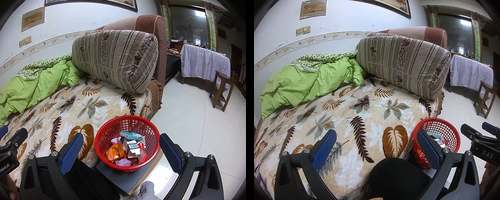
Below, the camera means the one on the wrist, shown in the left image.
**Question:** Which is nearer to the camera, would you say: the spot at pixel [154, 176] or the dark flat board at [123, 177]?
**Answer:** The dark flat board at [123, 177]

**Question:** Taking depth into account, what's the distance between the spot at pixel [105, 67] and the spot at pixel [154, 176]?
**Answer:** 773mm

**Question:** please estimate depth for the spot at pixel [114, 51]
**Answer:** 461mm

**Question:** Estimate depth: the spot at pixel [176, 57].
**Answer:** 1878mm

